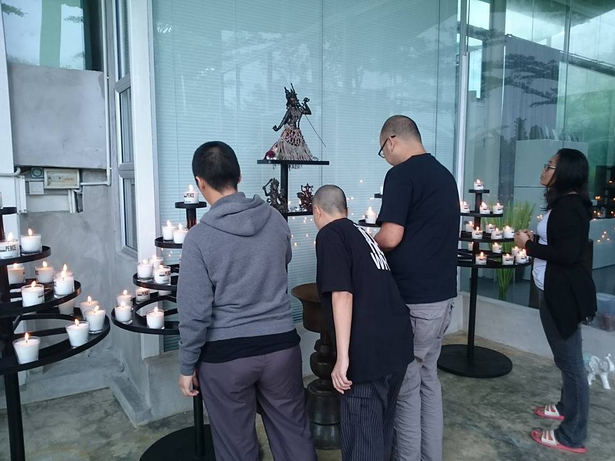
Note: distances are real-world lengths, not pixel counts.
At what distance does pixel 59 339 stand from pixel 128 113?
1.58 metres

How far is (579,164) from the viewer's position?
7.46 feet

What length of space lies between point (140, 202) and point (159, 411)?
1211 mm

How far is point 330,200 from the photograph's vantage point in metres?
1.74

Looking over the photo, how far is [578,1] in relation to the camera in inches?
145

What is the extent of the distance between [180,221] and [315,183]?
1.01m

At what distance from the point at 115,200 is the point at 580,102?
11.8 ft

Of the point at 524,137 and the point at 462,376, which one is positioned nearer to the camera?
the point at 462,376

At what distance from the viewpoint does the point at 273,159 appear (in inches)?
102

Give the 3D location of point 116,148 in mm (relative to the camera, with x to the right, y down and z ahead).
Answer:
(-1282, -552, 3111)

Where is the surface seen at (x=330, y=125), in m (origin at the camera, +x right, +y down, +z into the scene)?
(0.16, -0.75, 3.33)

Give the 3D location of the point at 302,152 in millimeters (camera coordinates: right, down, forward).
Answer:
(-32, -460, 2742)

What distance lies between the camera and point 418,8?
3.73m

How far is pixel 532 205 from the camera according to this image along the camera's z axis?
3.89m

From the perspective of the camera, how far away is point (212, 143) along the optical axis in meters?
1.66

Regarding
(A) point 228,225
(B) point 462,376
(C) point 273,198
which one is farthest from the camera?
(B) point 462,376

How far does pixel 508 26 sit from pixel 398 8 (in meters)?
1.10

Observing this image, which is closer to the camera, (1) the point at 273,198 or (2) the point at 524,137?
(1) the point at 273,198

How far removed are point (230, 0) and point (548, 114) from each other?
8.81ft

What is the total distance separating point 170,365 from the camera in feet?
8.80

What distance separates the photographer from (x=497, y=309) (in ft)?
12.8

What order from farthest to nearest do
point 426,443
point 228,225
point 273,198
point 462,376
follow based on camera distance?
point 462,376 → point 273,198 → point 426,443 → point 228,225

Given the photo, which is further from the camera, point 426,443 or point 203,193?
point 426,443
